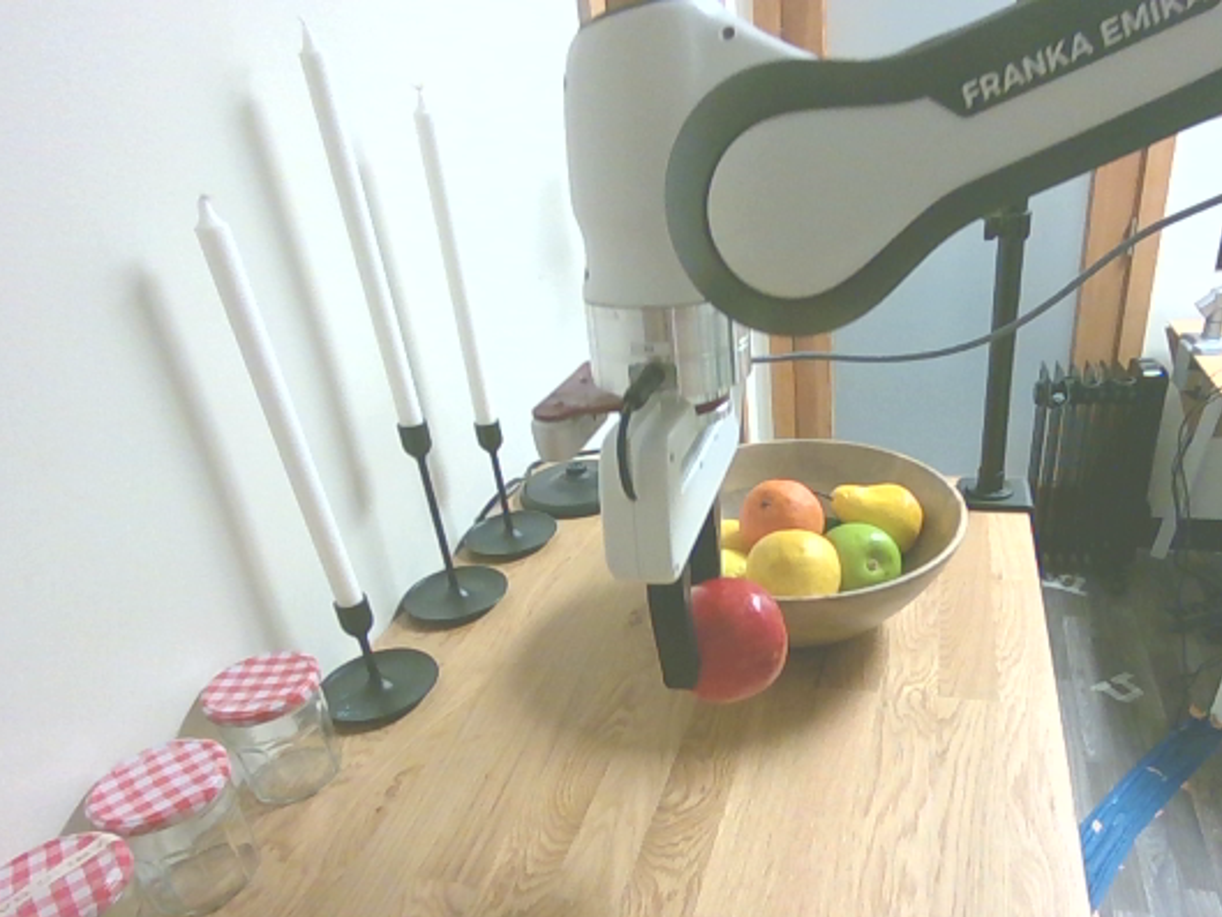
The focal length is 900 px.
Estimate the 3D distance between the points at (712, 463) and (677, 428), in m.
0.085
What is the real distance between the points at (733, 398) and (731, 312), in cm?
21.6
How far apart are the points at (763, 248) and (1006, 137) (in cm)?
9.2
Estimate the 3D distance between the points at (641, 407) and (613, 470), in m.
0.032
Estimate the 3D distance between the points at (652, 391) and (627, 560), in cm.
8.4
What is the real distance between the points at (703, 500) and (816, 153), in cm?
22.3
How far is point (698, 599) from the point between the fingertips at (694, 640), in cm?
3.4
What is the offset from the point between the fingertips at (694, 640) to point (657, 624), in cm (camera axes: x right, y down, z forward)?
-2.0, -1.5, -5.6
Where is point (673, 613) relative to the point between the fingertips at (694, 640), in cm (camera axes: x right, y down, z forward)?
-1.0, -2.2, -6.4
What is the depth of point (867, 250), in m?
0.334
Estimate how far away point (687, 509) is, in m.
0.471
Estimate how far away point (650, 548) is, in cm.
44.0
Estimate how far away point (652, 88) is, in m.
0.403
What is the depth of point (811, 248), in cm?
33.1
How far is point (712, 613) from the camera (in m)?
0.607
